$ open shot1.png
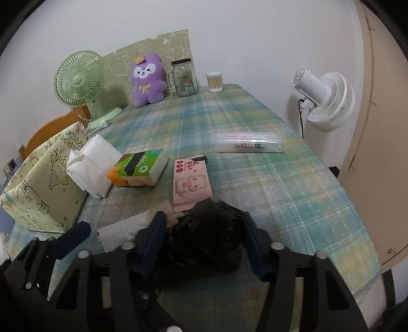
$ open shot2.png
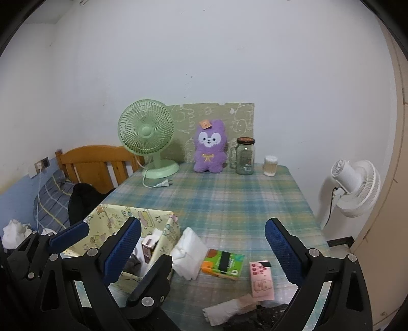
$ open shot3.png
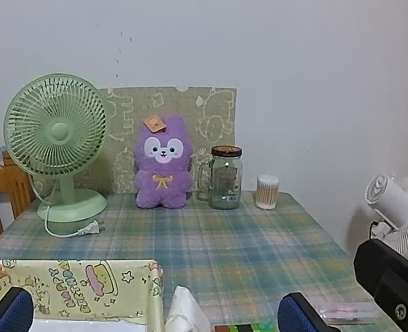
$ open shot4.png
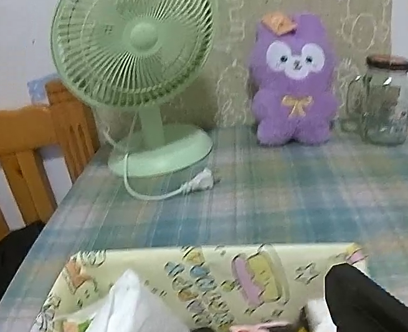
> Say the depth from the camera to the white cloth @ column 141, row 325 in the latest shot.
0.201 m
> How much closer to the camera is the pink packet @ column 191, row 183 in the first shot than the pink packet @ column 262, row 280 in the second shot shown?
0.055 m
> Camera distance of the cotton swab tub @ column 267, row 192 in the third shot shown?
0.701 m
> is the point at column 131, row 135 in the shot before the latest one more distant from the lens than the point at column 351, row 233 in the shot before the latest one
no
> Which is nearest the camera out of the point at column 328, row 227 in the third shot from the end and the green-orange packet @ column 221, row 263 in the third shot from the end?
the green-orange packet @ column 221, row 263 in the third shot from the end
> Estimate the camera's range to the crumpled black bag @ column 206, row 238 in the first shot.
0.092 m
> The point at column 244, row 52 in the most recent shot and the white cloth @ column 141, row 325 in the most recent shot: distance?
0.549 m
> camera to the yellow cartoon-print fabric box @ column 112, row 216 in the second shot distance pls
0.319 m
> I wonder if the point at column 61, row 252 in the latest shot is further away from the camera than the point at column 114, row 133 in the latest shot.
no
